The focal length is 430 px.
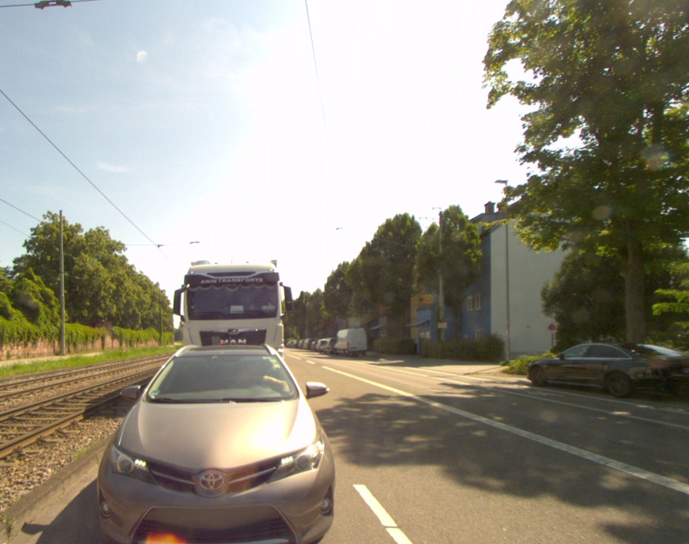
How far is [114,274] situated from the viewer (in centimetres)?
4834

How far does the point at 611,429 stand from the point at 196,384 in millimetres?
7552

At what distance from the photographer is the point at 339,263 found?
65.9 metres

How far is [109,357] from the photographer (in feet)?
83.0

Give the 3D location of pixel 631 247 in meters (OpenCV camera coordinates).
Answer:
(9.25, -0.59, 17.45)

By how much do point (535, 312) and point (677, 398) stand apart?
22137mm

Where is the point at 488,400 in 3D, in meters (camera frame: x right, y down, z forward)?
(3.55, 3.35, 11.83)

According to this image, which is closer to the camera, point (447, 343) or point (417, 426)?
point (417, 426)

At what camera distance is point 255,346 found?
31.9 ft

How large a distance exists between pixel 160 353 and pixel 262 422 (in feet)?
131

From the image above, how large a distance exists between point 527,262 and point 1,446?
114ft

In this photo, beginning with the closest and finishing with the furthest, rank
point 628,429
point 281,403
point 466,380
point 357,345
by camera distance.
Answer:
point 281,403 → point 628,429 → point 466,380 → point 357,345

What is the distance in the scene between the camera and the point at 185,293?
947 cm

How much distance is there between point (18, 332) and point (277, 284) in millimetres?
22708

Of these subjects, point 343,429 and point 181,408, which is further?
point 343,429

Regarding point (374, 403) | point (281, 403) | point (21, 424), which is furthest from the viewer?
point (374, 403)

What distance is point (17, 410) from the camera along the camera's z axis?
27.4 feet

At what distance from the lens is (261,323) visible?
983 cm

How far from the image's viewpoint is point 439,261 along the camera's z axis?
3317 cm

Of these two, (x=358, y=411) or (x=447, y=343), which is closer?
(x=358, y=411)

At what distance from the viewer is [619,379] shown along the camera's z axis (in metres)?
12.8

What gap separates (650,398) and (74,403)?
1559 centimetres

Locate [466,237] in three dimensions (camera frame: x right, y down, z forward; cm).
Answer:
(780, -207, 3302)
